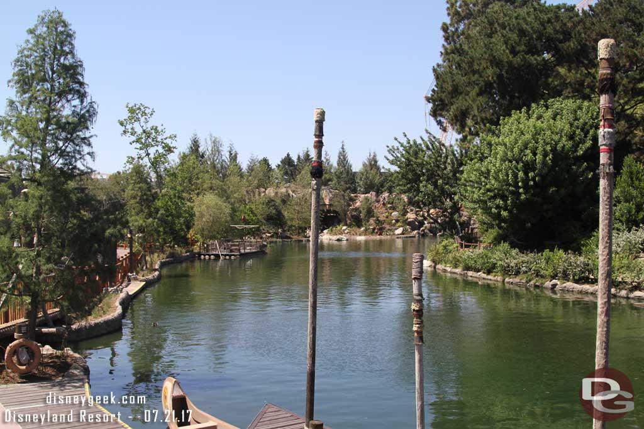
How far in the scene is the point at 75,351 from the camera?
19.6m

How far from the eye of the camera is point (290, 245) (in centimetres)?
7562

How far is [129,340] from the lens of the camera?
70.7 feet

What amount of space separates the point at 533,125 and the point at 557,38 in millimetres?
7992

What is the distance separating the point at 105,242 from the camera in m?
17.0

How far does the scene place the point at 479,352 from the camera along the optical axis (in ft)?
63.9

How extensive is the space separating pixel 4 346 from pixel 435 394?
37.8ft

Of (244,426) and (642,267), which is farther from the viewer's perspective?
(642,267)

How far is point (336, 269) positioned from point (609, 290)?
38.2 meters

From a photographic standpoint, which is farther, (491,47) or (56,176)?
(491,47)

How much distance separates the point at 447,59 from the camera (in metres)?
52.0

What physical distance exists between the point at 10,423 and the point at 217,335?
11.5 metres

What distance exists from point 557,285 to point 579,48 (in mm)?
15251

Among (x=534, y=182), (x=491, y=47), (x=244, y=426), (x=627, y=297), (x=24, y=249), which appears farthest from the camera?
(x=491, y=47)

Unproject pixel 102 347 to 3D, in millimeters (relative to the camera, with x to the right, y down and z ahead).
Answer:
(-7211, 4374, 20375)

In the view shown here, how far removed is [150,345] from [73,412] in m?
8.77

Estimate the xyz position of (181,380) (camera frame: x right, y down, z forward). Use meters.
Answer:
(-3.73, 4.40, 16.47)

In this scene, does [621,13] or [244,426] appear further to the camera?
[621,13]

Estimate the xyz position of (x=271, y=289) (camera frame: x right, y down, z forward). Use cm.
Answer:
(-283, 418, 3469)

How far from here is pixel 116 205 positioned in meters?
17.3

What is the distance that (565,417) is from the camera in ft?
44.4

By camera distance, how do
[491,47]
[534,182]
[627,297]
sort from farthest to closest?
[491,47], [534,182], [627,297]

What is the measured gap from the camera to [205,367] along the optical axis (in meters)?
17.8
